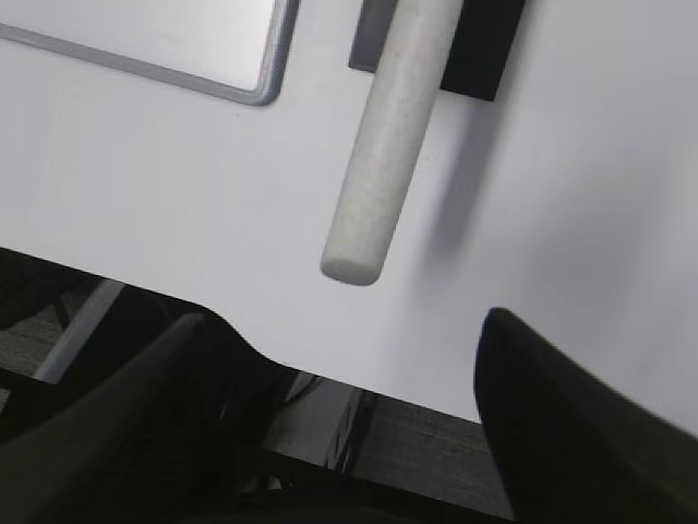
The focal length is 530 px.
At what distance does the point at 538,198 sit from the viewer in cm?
29.0

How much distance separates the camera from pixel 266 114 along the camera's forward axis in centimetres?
30.1

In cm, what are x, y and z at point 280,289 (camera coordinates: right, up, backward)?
(-4.3, -3.0, -32.8)

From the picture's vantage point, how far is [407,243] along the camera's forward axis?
1.011 ft

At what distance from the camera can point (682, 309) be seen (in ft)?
0.965

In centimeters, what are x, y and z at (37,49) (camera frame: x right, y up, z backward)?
(-18.1, 11.1, -31.1)

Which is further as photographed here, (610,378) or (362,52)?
(610,378)

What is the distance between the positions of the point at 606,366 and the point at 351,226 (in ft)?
0.749

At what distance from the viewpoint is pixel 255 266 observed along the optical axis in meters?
0.327

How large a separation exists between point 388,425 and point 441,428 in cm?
10.9

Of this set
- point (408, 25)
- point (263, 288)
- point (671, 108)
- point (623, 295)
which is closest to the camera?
point (408, 25)

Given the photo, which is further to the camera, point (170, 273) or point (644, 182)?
point (170, 273)

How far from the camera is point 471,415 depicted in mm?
332

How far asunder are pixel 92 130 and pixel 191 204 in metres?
0.072

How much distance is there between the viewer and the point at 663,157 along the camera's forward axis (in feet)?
0.900

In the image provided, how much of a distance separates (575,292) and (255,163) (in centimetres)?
19.5

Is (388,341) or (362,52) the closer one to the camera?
(362,52)

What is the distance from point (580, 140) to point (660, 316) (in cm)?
10.8

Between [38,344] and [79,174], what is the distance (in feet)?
3.607

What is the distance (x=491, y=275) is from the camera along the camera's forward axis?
306 mm

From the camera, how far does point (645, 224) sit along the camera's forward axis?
28.5cm

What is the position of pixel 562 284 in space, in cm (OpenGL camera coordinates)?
(11.8, -2.4, -30.1)

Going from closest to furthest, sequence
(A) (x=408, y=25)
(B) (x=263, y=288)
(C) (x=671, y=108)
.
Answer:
(A) (x=408, y=25)
(C) (x=671, y=108)
(B) (x=263, y=288)
